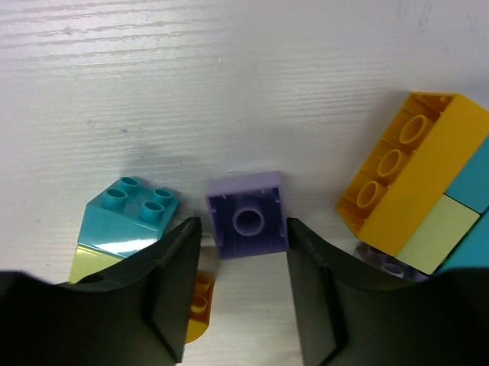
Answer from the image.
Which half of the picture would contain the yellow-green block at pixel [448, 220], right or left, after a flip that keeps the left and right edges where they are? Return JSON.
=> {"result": "right"}
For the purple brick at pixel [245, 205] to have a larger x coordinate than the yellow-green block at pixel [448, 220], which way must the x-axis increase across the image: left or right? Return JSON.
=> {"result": "left"}
